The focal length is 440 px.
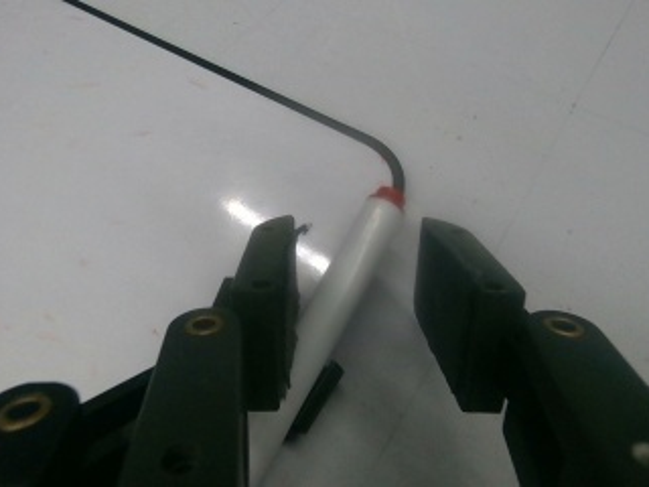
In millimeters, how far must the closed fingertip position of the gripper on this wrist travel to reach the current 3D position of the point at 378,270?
10

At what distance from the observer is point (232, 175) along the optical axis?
0.440 ft

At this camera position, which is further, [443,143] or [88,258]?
[443,143]

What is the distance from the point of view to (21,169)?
0.444 feet

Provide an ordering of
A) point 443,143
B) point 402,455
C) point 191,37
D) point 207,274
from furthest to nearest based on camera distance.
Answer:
point 191,37
point 443,143
point 207,274
point 402,455

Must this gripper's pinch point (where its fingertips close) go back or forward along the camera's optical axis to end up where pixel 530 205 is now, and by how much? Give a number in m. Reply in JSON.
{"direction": "forward", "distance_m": 0.018}

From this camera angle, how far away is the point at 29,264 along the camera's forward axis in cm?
11.8

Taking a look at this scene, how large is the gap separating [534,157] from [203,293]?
109 mm

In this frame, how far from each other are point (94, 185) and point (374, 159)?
86mm

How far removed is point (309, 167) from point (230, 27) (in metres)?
0.08

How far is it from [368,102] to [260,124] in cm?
3.8

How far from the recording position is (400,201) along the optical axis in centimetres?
12.8

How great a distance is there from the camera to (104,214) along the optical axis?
0.416 feet

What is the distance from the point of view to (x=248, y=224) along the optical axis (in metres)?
0.13

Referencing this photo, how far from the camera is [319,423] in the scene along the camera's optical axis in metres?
0.10

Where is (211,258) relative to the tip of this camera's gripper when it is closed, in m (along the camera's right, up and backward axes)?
(-0.039, 0.002, -0.007)

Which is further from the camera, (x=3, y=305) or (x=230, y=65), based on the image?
(x=230, y=65)

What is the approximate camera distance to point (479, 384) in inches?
2.92

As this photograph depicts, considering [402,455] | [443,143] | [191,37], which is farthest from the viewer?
[191,37]

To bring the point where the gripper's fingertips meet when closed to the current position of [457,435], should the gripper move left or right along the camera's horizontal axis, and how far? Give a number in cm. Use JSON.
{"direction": "right", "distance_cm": 2.2}

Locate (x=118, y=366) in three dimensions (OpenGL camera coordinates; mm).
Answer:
(-49, -29, -105)

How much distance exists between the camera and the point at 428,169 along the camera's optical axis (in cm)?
13.8

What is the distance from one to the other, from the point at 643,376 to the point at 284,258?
0.09 meters

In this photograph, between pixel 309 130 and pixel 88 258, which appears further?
pixel 309 130

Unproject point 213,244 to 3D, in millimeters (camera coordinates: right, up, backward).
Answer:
(-31, 0, -122)

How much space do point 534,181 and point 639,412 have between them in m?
0.10

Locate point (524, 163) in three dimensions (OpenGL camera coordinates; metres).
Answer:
(0.063, 0.025, -0.139)
